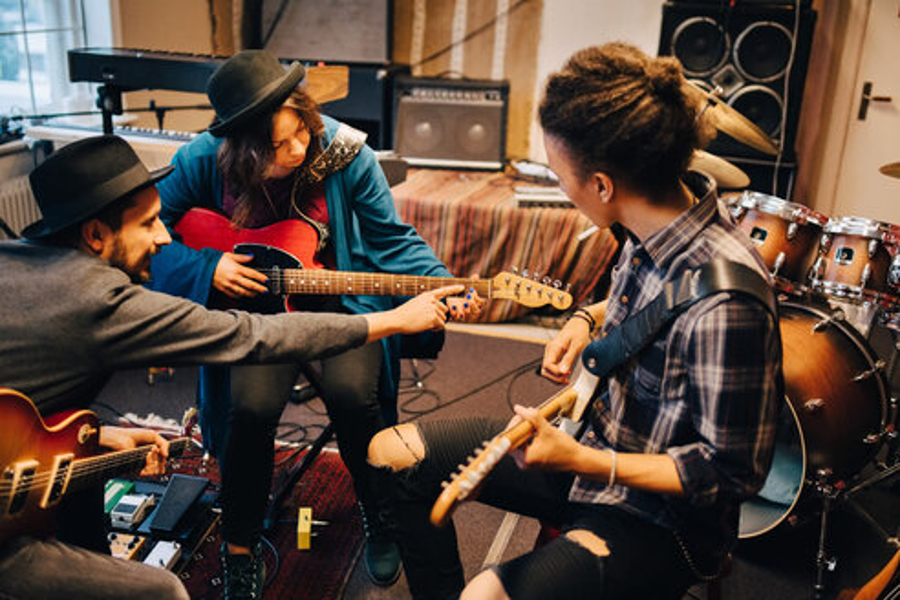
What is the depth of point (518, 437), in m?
1.191
